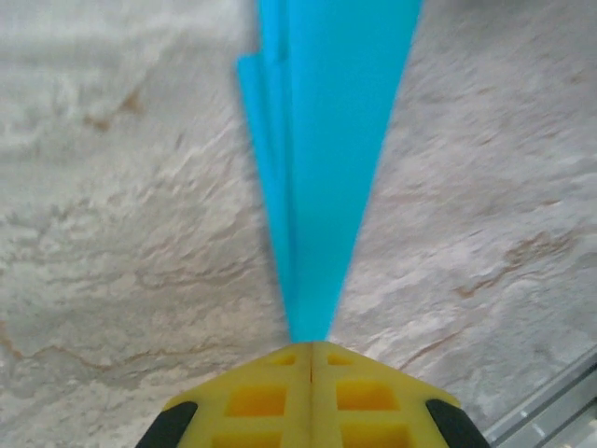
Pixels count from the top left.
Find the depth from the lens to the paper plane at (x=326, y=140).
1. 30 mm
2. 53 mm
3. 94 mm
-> 3. 94 mm
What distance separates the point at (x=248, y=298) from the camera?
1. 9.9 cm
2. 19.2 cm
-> 1. 9.9 cm
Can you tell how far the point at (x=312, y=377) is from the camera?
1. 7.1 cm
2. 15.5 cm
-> 1. 7.1 cm
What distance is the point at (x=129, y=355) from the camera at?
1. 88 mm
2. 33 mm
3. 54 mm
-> 1. 88 mm
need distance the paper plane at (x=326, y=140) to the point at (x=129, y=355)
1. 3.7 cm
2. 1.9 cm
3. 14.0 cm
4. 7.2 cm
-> 4. 7.2 cm
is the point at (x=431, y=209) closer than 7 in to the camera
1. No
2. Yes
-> 2. Yes
